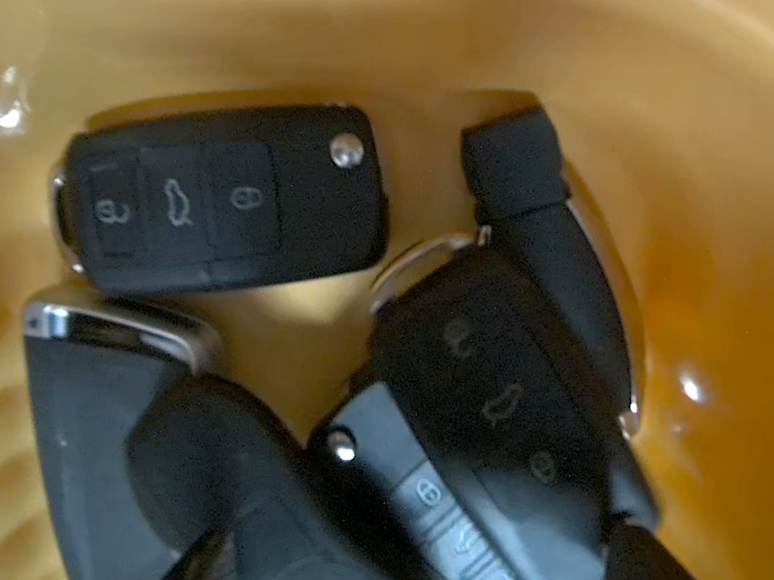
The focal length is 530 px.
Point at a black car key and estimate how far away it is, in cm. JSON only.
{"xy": [229, 199], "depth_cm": 10.5}
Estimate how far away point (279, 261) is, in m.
0.11
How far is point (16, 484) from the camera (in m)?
0.12
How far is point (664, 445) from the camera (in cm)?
12.6
